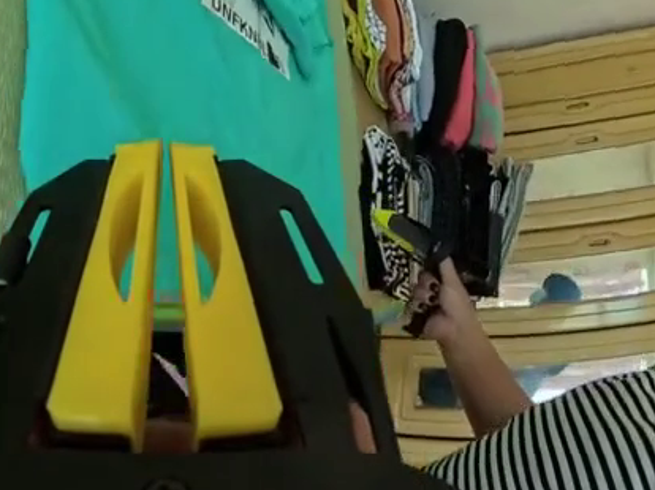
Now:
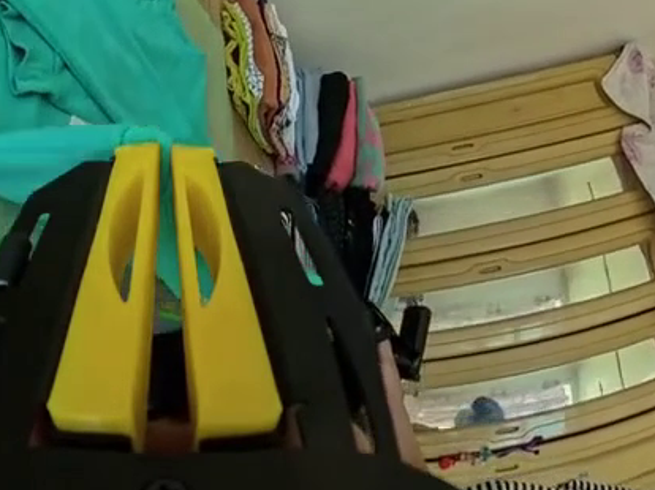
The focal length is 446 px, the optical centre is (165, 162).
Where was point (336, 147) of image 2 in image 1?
[452, 103]
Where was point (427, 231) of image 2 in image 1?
[537, 197]
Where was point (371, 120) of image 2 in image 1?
[489, 74]
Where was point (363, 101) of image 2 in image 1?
[481, 53]
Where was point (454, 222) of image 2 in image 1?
[567, 186]
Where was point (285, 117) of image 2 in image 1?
[408, 72]
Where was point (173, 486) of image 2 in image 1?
on the gripper
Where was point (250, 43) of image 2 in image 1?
out of view
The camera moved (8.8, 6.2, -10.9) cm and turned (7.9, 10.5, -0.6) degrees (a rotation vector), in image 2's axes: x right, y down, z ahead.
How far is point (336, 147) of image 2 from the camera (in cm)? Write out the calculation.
Same point in image 1: (452, 103)
Lens distortion: too large to triangulate
Depth ≈ 171.3 cm
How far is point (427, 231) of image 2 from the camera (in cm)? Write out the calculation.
Same point in image 1: (537, 197)
Lens distortion: too large to triangulate
Depth ≈ 189.9 cm
